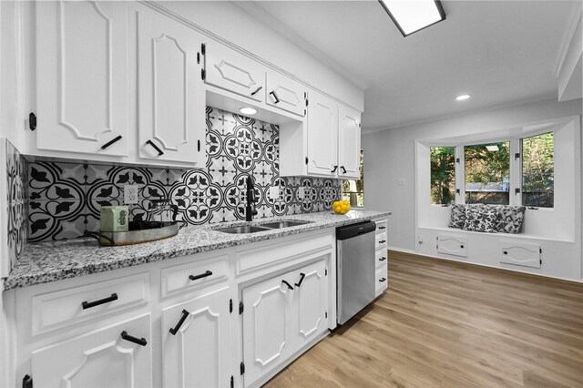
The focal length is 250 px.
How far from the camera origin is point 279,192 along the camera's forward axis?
95.4 inches

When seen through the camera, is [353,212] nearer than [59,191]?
No

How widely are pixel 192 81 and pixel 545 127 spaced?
4.55m

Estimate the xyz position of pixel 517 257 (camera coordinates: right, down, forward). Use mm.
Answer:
(3217, 900, 3574)

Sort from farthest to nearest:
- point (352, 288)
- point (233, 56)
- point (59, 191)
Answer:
point (352, 288)
point (233, 56)
point (59, 191)

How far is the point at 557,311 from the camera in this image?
2430mm

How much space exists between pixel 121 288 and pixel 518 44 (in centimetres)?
331

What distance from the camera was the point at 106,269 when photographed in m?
0.86

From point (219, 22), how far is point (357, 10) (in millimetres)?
954

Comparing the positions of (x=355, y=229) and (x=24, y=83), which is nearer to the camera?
(x=24, y=83)

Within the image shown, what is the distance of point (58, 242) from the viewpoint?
3.90ft

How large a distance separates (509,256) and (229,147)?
4.20 m

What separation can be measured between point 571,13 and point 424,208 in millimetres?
3225

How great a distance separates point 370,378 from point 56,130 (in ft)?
6.82

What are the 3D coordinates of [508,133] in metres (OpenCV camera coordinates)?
(3.30, -0.92, 3.81)

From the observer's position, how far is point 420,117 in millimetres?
4289

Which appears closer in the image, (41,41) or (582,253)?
(41,41)

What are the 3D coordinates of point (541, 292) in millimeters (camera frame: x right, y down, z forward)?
(2855, 1128, 2871)

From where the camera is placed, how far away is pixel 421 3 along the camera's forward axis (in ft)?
5.34

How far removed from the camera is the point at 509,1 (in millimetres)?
1692

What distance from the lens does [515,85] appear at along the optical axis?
301 centimetres

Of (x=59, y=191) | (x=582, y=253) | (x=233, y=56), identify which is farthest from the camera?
(x=582, y=253)

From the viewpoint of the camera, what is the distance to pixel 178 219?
5.54 ft
